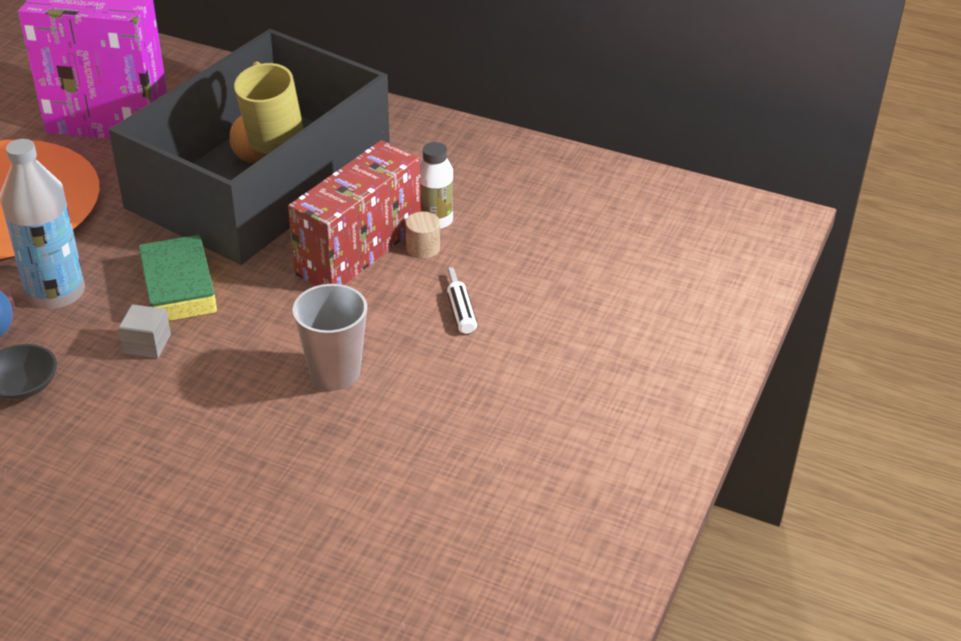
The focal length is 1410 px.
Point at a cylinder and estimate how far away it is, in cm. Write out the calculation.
Location: (423, 235)
Edge pixels: (422, 212), (422, 257)
Apparent size = 257 − 212 = 45 px
Real size ≈ 5.6 cm
Depth = focal length × real size ÷ apparent size = 1410 × 5.6 ÷ 45 = 175.5 cm
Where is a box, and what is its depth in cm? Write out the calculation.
Location: (92, 61)
Edge pixels: (32, 75), (161, 55)
Apparent size = √((161 − 32)² + (75 − 55)²) = 131 px
Real size ≈ 17.1 cm
Depth = focal length × real size ÷ apparent size = 1410 × 17.1 ÷ 131 = 184.1 cm
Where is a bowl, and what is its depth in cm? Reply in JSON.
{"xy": [25, 370], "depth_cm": 156.9}
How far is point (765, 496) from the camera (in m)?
2.39
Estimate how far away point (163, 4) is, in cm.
227.7
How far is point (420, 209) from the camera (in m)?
1.77
